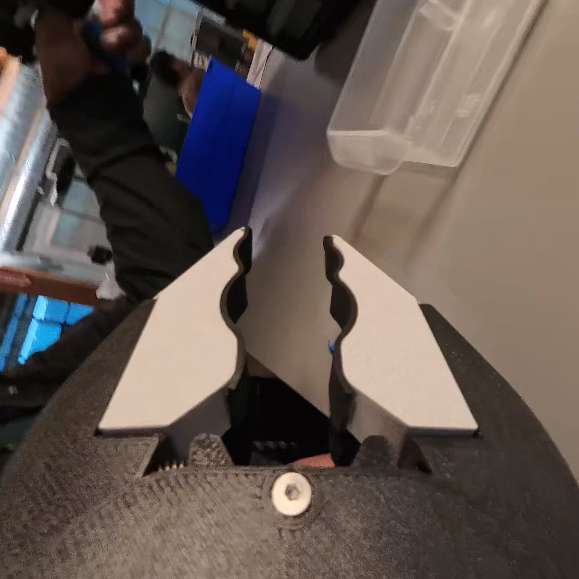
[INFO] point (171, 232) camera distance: 36.4 cm
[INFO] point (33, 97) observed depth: 401.4 cm
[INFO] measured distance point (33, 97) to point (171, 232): 532.4 cm
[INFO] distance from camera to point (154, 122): 194.3 cm
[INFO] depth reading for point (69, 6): 27.3 cm
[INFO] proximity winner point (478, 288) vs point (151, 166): Point (478, 288)
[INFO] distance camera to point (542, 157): 10.2 cm
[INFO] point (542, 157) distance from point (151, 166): 36.7 cm
